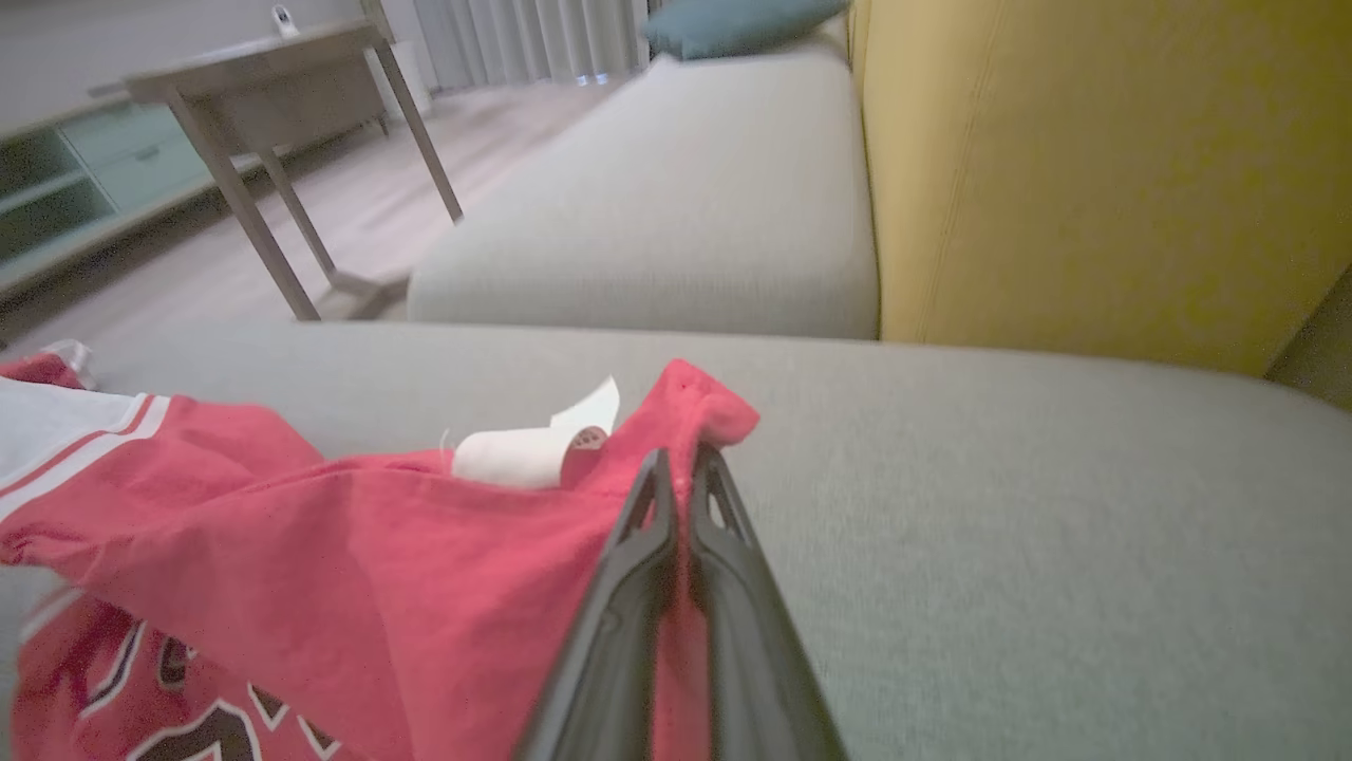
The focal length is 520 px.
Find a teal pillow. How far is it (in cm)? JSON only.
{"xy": [697, 28], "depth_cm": 134.3}
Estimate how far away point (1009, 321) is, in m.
0.422
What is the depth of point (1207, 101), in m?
0.293
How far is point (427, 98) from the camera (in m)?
3.152
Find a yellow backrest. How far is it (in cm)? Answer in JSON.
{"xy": [1110, 135], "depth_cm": 32.0}
